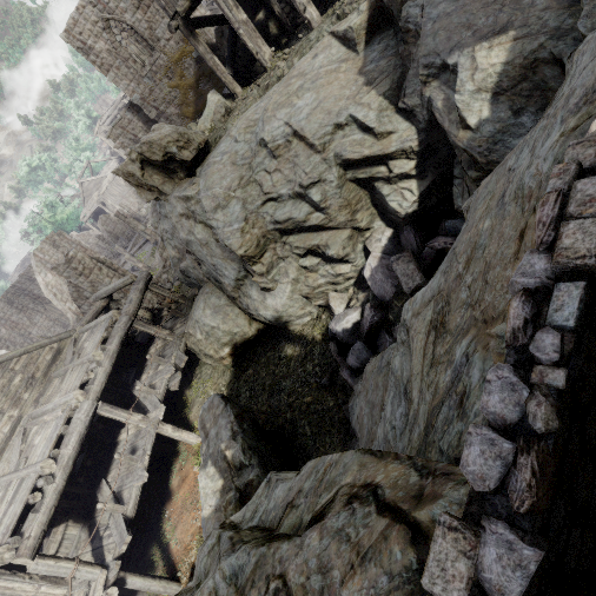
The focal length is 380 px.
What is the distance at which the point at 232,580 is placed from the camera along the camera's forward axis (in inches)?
106

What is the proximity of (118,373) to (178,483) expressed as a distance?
23.7ft

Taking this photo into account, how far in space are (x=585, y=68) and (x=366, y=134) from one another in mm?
6406

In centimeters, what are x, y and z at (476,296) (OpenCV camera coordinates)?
(170, -2, 349)

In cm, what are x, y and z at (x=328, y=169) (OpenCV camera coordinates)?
(83, -341, 1005)

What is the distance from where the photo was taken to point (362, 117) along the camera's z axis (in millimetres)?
9181

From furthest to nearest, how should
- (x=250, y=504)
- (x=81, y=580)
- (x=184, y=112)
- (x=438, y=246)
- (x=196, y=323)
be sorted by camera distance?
1. (x=184, y=112)
2. (x=196, y=323)
3. (x=81, y=580)
4. (x=438, y=246)
5. (x=250, y=504)

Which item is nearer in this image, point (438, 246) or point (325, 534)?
point (325, 534)

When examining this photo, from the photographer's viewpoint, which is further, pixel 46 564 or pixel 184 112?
pixel 184 112

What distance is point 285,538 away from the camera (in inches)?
101

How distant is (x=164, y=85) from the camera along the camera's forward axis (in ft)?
84.3

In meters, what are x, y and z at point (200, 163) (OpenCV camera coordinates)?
(-3.61, -5.07, 14.57)

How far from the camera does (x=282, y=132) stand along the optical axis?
10.7 meters

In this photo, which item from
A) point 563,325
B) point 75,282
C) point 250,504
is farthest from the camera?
point 75,282

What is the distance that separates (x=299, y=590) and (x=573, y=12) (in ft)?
25.4

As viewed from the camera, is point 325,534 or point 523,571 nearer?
point 523,571

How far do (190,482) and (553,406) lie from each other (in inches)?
601

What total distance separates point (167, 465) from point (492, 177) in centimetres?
1617

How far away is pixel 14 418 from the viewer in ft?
44.3

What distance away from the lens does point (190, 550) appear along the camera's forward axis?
12141 millimetres

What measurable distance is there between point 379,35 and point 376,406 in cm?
905

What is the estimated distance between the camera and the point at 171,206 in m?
15.1

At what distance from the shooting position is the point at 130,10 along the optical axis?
2288 centimetres
